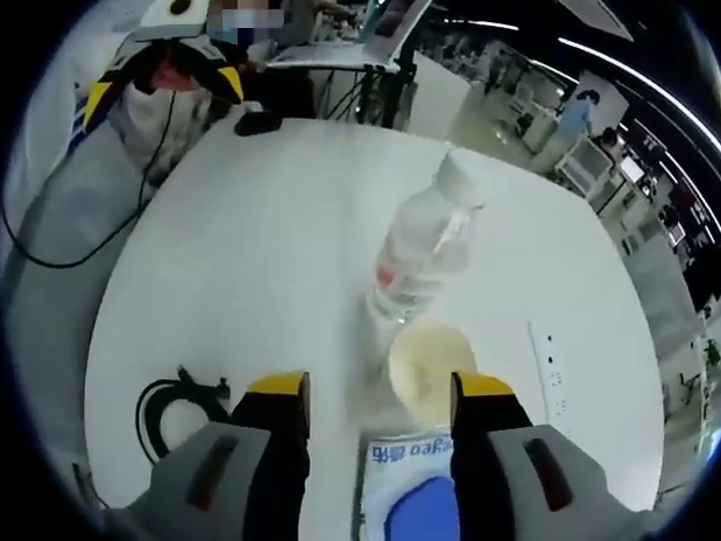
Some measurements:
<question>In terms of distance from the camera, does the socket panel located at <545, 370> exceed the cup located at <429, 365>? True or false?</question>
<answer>True.</answer>
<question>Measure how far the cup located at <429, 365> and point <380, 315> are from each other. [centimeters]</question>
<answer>9.4 cm.</answer>
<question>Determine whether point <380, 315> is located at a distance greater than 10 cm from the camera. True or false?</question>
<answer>True.</answer>
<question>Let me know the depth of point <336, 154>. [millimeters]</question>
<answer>398 mm.</answer>
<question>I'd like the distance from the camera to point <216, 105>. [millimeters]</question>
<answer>576 mm.</answer>
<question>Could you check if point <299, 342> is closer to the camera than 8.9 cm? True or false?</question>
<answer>False.</answer>
